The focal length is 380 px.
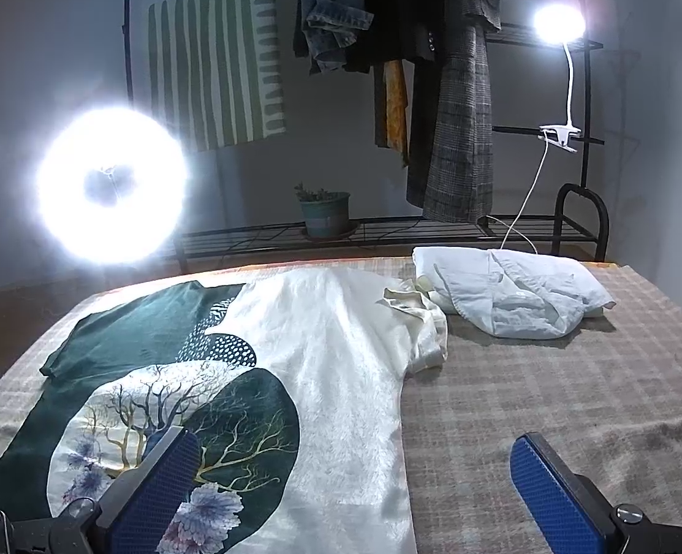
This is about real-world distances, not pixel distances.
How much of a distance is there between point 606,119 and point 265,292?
1.565 metres

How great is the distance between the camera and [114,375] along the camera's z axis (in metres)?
0.348

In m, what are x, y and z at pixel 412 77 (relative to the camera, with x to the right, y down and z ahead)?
(0.180, -0.523, 0.860)

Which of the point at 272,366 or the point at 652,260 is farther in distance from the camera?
the point at 652,260

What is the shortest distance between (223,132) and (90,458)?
0.908 m

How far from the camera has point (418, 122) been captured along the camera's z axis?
0.844 m

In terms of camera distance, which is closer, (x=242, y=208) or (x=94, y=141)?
(x=94, y=141)

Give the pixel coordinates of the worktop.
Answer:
(624, 416)

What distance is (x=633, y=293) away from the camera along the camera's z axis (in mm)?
416

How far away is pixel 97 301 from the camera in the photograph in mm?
604

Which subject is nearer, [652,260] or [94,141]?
[94,141]

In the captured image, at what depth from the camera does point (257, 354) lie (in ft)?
1.183

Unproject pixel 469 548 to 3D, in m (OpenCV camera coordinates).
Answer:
(0.074, 0.154, 0.163)

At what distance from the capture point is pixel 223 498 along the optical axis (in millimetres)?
212

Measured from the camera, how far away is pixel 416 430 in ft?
0.846

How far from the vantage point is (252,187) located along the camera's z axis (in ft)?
5.117

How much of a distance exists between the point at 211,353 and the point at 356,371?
0.159 m

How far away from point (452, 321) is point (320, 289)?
7.09 inches
